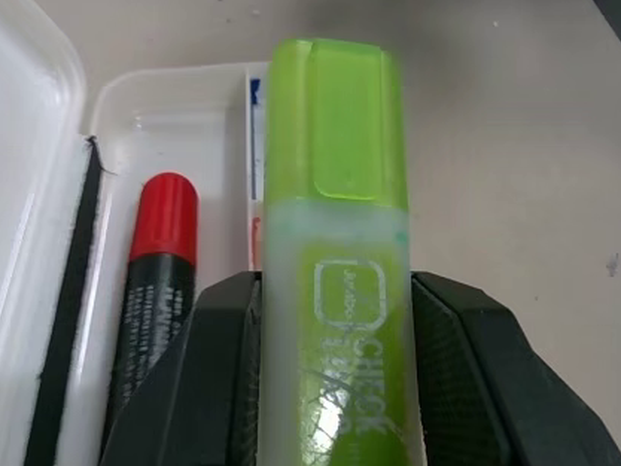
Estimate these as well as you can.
line length the spot at (495,350) to the light-green highlighter at pixel (337,313) (inches): 1.0
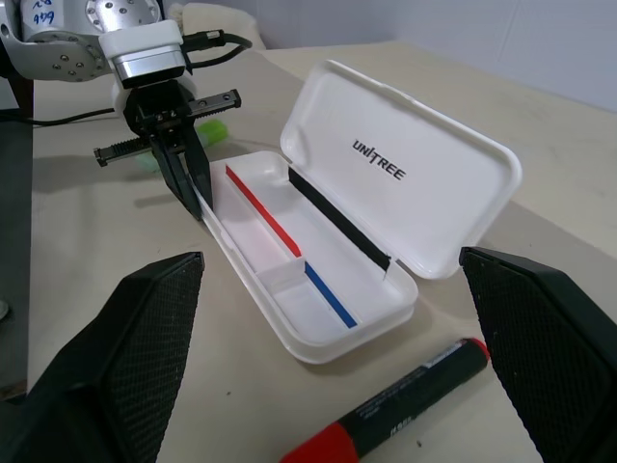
line length the green highlighter at pixel (214,129) to the spot at (389,397) (inches): 12.6
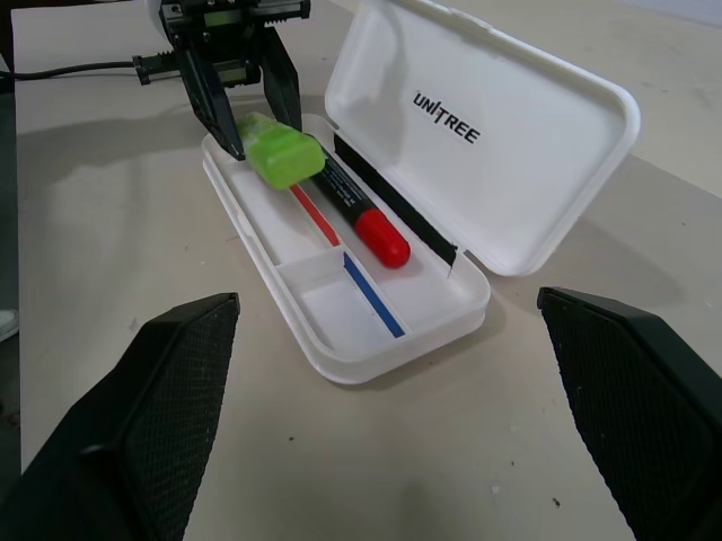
line length the red marker at pixel (362,220) to the spot at (236,182) (inches): 3.7
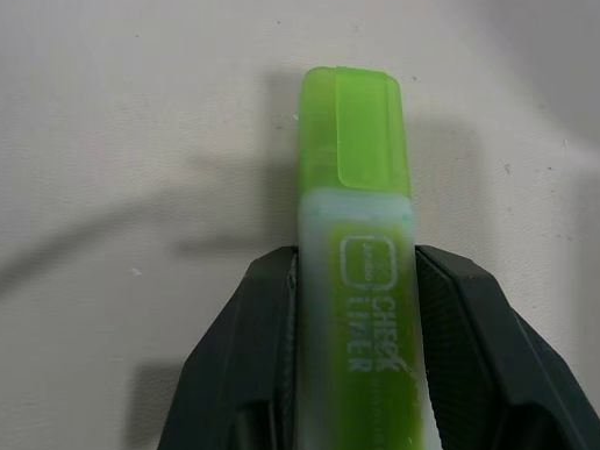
line length the spot at (520,142) to the spot at (433,266) (inches): 2.3
